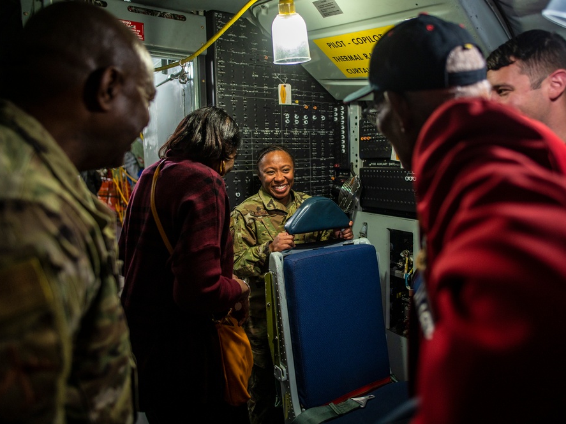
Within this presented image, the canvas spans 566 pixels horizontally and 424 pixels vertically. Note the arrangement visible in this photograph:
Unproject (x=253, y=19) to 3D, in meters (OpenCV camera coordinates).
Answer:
(-0.23, -1.48, 3.21)

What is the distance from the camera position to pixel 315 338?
2306mm

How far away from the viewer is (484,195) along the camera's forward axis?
543 millimetres

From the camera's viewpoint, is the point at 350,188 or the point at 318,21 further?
the point at 350,188

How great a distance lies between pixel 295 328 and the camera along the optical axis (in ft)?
7.54

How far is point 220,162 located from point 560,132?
1645mm

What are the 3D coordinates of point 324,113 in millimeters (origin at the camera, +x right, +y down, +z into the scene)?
(373, -884, 3764)

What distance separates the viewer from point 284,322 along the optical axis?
233cm

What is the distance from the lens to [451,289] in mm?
561

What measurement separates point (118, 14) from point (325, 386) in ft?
8.42

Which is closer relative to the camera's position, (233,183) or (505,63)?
(505,63)

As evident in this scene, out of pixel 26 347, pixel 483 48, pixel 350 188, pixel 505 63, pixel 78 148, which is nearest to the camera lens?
pixel 26 347

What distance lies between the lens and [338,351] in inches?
93.1

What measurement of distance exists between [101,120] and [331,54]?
270 cm

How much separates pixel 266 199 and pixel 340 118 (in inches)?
47.8

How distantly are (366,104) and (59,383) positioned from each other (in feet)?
10.9

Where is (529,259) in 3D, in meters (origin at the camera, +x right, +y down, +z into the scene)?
(0.29, 0.05, 0.49)

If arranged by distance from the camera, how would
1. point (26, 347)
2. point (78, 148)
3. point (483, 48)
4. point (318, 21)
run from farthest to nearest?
point (318, 21), point (483, 48), point (78, 148), point (26, 347)

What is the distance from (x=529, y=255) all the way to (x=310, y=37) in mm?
3099

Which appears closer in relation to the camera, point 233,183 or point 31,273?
point 31,273

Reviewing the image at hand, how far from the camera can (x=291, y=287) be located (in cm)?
232

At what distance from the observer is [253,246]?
3.06 metres

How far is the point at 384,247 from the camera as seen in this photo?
336cm
